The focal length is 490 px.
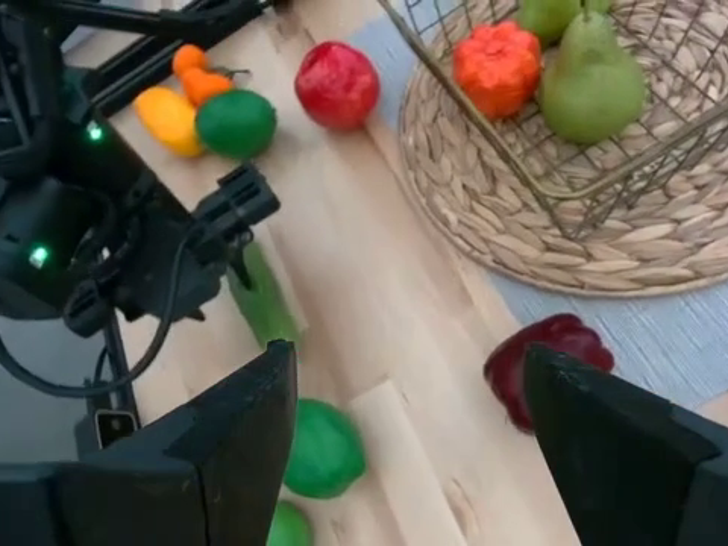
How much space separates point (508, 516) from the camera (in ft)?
1.144

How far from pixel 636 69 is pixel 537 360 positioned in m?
0.356

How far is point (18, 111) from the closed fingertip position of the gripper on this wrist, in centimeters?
24.5

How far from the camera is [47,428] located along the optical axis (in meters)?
1.607

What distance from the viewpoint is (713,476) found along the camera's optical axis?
0.055 meters

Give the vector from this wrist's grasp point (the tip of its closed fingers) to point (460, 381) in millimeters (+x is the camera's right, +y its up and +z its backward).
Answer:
(66, -68, -284)

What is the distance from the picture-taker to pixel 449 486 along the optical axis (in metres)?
0.369

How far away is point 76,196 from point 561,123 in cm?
34.5

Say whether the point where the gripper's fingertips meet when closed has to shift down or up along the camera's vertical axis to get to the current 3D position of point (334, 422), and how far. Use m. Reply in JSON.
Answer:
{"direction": "down", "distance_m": 0.093}

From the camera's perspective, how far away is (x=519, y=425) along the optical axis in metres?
0.323

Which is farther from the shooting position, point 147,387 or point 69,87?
point 147,387

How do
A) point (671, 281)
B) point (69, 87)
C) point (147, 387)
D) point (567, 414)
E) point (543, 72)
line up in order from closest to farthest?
point (567, 414) → point (69, 87) → point (671, 281) → point (543, 72) → point (147, 387)

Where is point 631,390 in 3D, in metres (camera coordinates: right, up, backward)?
(0.044, -0.019, -0.079)

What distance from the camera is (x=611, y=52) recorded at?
0.351 metres

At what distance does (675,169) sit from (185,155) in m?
0.486

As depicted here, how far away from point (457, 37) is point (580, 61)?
179 mm

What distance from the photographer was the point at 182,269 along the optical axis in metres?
0.315

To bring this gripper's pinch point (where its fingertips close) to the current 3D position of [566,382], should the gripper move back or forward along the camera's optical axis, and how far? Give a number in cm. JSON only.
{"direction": "back", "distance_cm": 2.2}

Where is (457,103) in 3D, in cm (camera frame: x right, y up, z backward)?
(8.8, 15.8, -45.9)

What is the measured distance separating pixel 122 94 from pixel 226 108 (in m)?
0.238

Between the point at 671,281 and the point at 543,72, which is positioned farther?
the point at 543,72

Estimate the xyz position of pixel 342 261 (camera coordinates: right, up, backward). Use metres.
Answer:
(-0.021, 0.011, -0.466)

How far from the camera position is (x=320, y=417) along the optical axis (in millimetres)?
367

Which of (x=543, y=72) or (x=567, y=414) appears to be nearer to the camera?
(x=567, y=414)

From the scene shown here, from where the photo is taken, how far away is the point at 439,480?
0.373 m

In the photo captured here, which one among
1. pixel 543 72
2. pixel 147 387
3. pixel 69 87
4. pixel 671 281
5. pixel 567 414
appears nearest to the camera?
pixel 567 414

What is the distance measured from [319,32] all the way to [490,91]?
0.274 m
